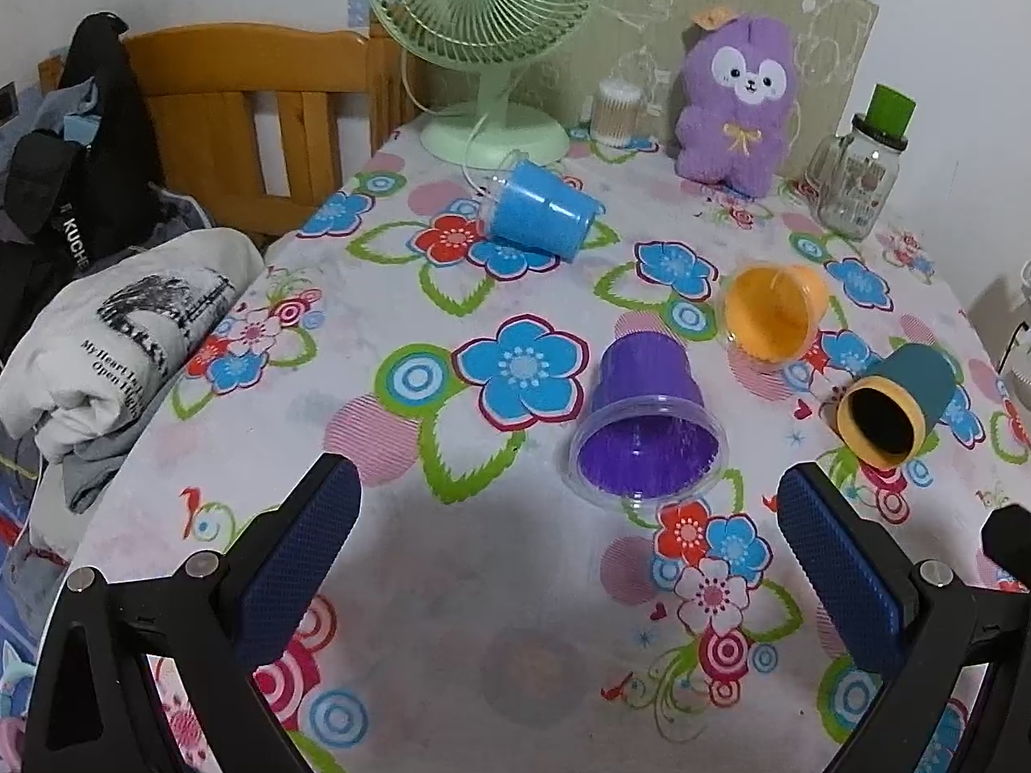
Moving rightward in the image from the green lid, is the gripper heading toward or away from the blue cup at pixel x=541, y=221?
=> away from
Split the photo with one vertical cut so the blue cup at pixel x=541, y=221 and the green lid land in different parts: is the green lid in the right or left part?
=> right
Turning the photo upside down by flipping it top to bottom, on which side would the purple plush toy appear, right or left?
=> right
Left or right: which direction should I push the purple plush toy to widen its gap from the photo's centre line?
=> right
